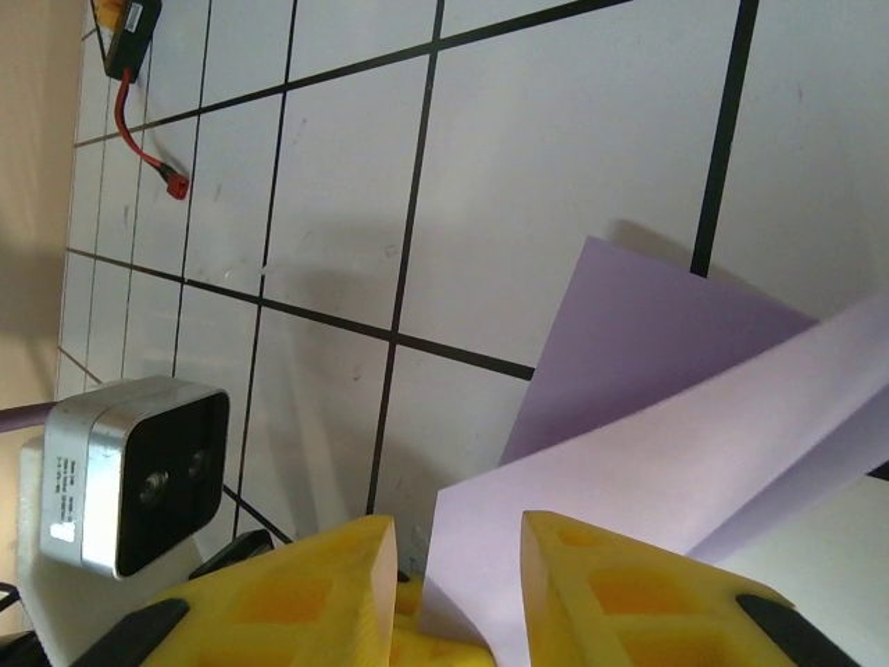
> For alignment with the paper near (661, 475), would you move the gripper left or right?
Right, I think.
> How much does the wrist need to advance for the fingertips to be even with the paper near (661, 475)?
Something like 1.1 inches.
